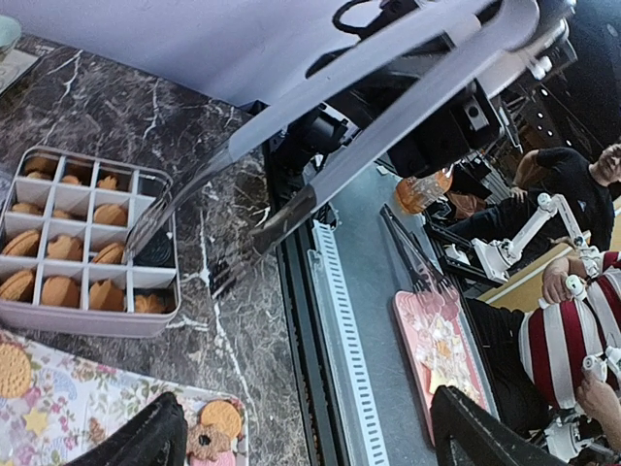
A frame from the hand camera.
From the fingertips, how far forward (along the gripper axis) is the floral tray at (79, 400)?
8.0 cm more.
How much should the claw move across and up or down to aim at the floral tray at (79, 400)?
Roughly 19.9 cm left and 13.6 cm down.
